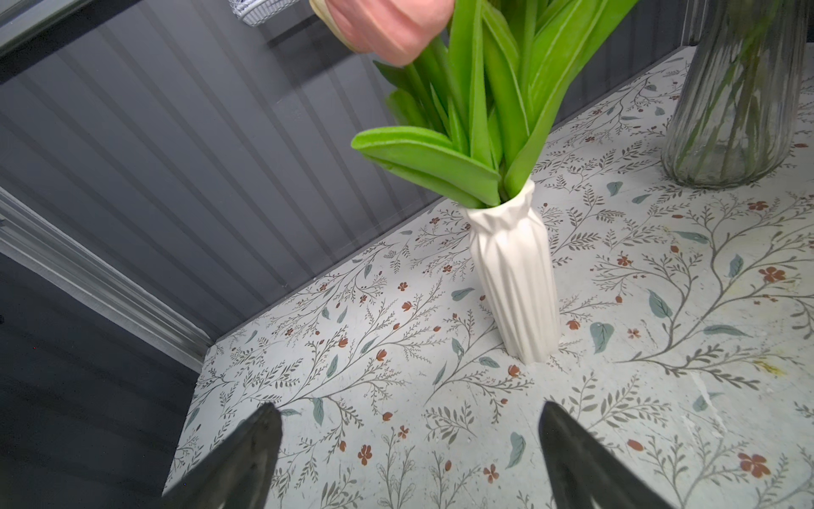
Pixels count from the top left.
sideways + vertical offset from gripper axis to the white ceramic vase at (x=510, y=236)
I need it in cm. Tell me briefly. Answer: 7.2 centimetres right and 0.9 centimetres up.
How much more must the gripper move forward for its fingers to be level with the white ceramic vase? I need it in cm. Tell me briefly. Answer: 12.0 centimetres ahead.
